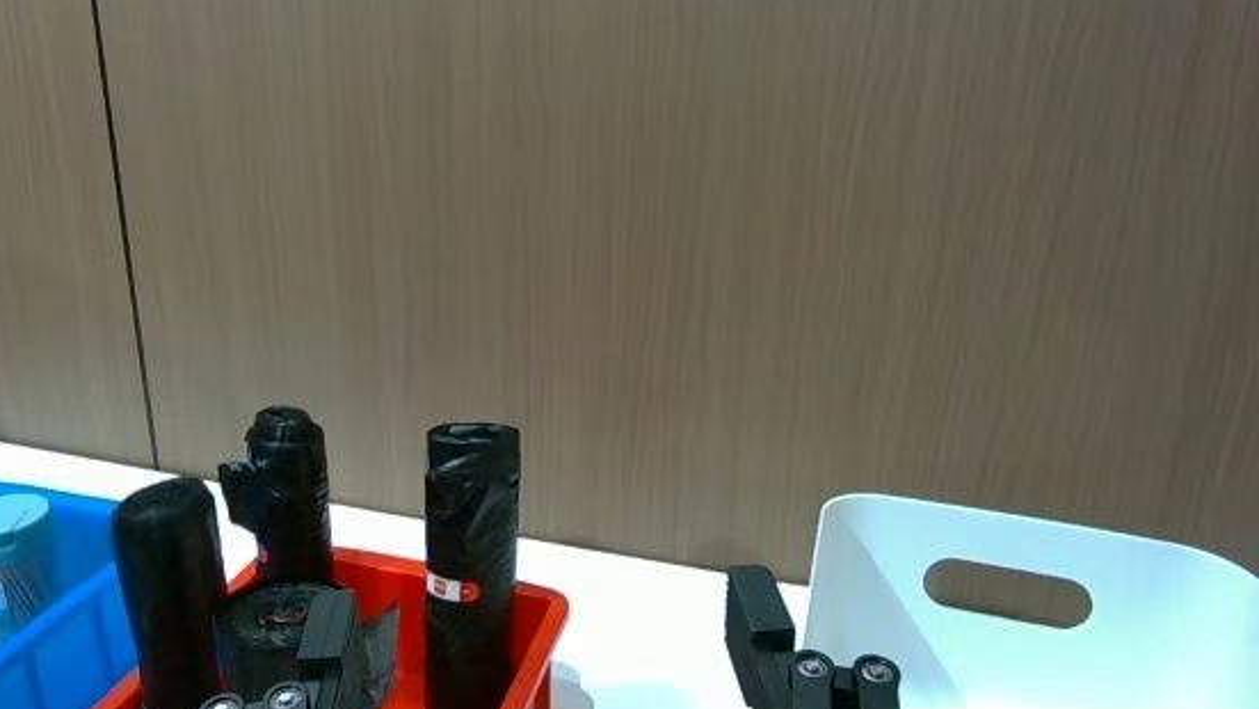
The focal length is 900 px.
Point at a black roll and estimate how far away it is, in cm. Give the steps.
Pixel: (474, 465)
Endpoints: (428, 587), (512, 587)
Apparent size = 512 - 428 = 84 px
True size ≈ 4.1 cm
Depth = focal length × true size / apparent size = 900 × 4.1 / 84 = 43.9 cm
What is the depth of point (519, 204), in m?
0.583
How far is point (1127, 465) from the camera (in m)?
0.515
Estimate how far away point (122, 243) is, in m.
0.687
